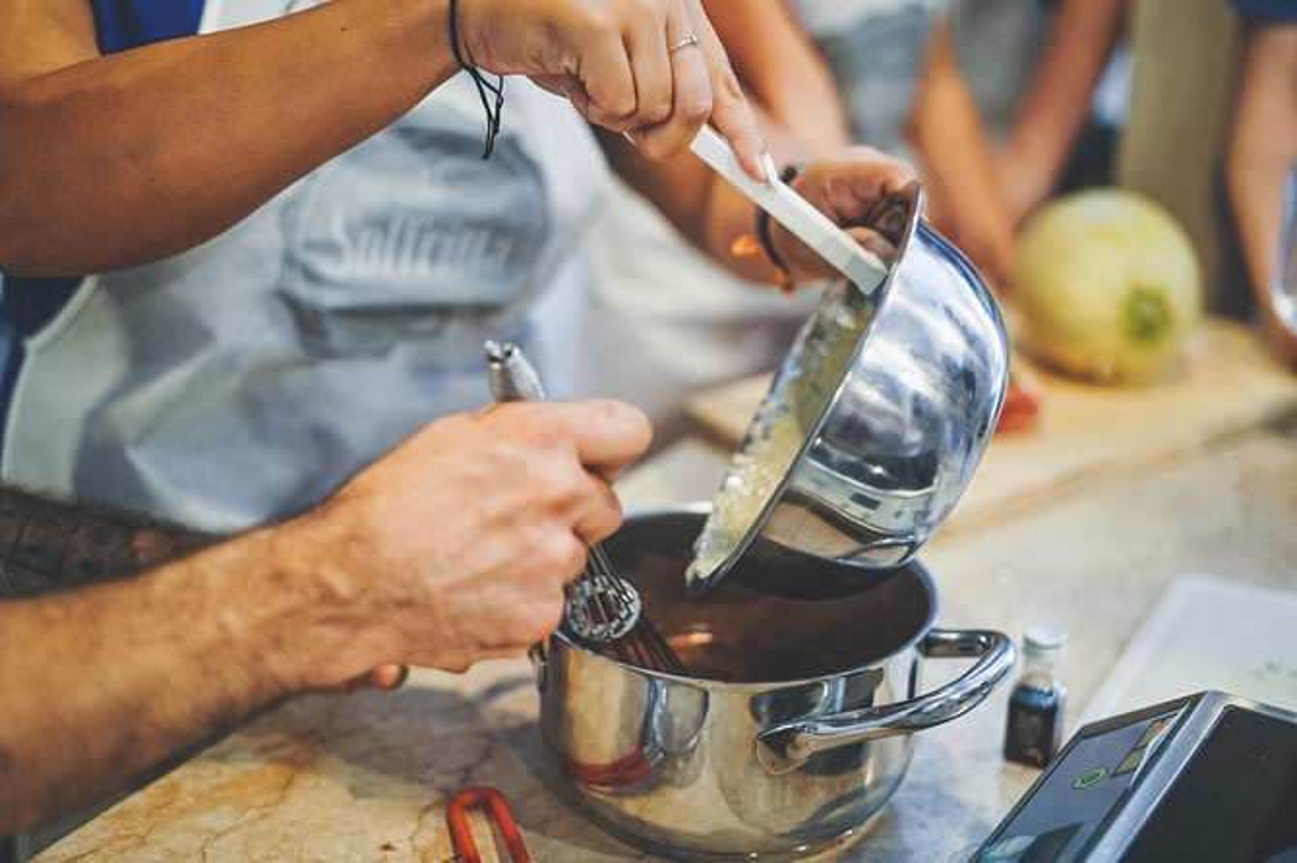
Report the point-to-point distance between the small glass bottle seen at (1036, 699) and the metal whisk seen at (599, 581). 9.7 inches
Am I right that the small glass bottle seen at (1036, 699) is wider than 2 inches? No
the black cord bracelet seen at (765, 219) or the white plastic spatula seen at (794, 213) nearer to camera The white plastic spatula
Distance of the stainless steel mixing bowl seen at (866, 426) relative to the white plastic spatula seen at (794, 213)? 5.1 inches
